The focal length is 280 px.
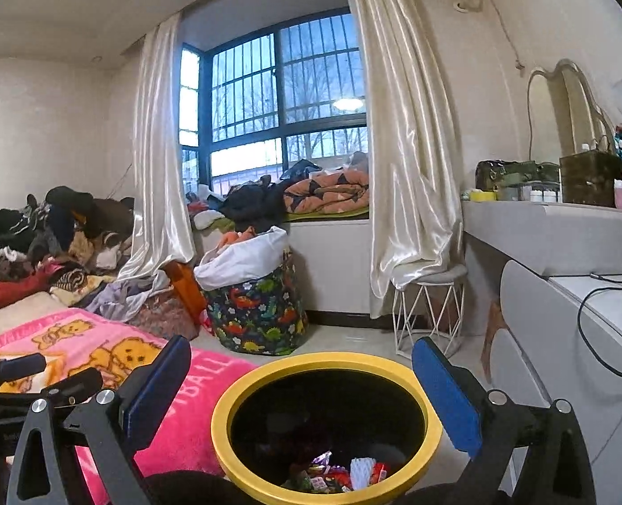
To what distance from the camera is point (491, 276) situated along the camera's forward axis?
1199 mm

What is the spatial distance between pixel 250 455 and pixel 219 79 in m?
3.204

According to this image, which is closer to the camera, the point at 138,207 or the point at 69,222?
the point at 69,222

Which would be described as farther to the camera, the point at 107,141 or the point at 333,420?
the point at 107,141

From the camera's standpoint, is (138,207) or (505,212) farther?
(138,207)

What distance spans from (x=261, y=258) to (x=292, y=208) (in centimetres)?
45.8

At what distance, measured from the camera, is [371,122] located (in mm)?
1186

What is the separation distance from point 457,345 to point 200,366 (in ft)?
4.050

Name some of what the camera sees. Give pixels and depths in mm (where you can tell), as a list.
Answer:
- white scrap (362, 474): 331 mm
- pink teddy-bear blanket (80, 341): 452 mm
- white wire stool (429, 310)
- dinosaur-print laundry bag (259, 310): 1262 mm

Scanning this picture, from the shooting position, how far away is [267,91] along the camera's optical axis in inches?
90.27

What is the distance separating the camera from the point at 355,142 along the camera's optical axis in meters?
2.127

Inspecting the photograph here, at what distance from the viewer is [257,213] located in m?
1.603

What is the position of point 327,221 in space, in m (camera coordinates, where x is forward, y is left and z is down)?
(1.534, -0.092, -0.177)

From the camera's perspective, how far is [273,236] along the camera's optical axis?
4.545 ft

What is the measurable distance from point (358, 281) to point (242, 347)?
0.737m

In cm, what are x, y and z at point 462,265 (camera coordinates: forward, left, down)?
(116.1, -72.2, 5.5)

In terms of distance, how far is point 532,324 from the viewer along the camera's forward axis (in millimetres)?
418

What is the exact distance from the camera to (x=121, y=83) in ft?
6.550
